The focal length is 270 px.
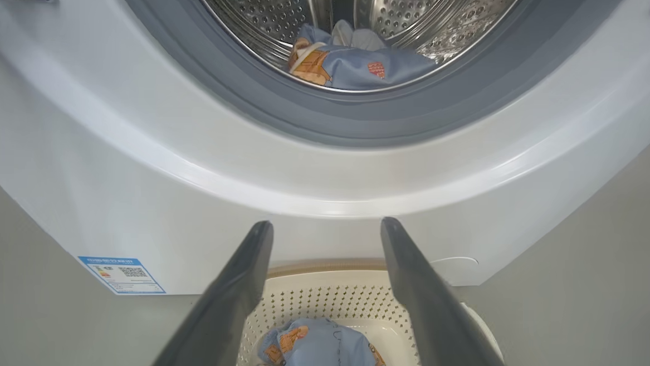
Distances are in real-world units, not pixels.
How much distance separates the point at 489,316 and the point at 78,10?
59.6 cm

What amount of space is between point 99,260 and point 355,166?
12.24 inches

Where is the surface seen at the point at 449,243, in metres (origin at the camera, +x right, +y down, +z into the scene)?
(0.157, 0.077, 0.346)

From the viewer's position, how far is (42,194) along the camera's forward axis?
227 millimetres

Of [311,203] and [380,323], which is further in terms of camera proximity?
[380,323]

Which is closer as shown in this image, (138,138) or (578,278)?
(138,138)

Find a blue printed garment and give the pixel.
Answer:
[357,64]

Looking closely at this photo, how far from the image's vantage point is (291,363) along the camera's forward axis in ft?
1.001

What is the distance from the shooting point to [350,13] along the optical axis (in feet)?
1.572

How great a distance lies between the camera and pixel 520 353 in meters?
0.409

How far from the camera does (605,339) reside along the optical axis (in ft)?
1.415

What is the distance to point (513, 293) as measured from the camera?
1.560 ft

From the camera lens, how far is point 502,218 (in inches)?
12.32

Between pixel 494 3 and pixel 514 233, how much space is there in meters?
0.335

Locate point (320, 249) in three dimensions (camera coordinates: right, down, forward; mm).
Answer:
(-5, 78, 328)

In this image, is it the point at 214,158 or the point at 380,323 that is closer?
the point at 214,158

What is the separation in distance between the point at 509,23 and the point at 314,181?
0.227m

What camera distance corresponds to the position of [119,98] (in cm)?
18.8
